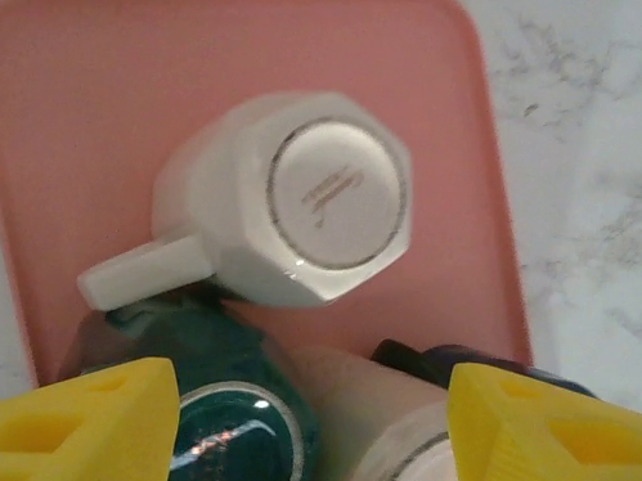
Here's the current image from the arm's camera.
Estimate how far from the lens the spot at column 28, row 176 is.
It's 21.0 cm away.
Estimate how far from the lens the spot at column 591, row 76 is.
It's 36.8 cm away.
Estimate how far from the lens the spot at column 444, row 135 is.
It's 30.5 cm away.
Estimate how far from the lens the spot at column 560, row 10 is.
It's 35.5 cm away.
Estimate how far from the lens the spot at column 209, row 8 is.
It's 24.3 cm away.
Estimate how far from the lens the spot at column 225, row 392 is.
It's 13.3 cm away.
